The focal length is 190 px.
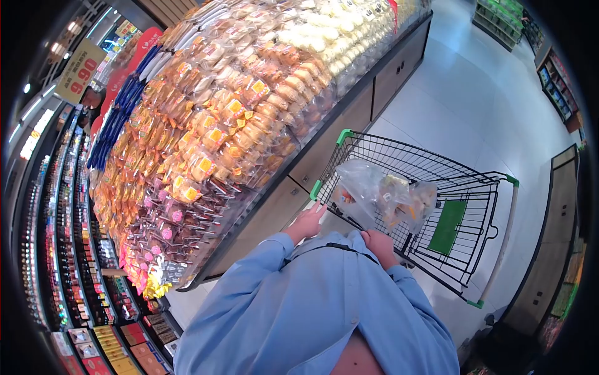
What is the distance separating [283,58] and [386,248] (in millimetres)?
768

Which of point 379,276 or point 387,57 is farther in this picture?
point 387,57

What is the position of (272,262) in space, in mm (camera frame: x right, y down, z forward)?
(-61, 162, 439)

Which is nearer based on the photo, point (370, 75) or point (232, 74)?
point (232, 74)

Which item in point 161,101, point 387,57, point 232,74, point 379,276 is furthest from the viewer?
point 387,57

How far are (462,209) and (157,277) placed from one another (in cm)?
143.9

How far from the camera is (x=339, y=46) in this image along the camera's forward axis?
23.56 inches

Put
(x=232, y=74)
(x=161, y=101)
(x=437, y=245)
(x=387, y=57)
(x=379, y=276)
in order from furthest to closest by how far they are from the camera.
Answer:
(x=387, y=57) → (x=437, y=245) → (x=232, y=74) → (x=161, y=101) → (x=379, y=276)

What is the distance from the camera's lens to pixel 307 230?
627 mm

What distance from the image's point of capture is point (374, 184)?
2.853 feet

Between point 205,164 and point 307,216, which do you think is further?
point 307,216

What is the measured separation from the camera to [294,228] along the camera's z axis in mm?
614

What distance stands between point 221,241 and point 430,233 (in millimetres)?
1090

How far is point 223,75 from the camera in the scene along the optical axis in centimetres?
59.5

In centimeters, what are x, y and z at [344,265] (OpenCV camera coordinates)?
(9.1, 13.9, 35.3)

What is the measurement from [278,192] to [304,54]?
0.68 meters

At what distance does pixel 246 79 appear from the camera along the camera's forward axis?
0.57 m

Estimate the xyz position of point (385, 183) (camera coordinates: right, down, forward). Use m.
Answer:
(0.464, -0.062, 0.948)

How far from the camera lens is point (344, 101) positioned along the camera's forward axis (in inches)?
36.05

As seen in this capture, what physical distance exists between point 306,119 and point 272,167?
27.0 cm

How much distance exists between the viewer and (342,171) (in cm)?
78.5

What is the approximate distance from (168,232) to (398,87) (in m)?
1.97

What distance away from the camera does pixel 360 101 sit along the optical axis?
3.458 feet
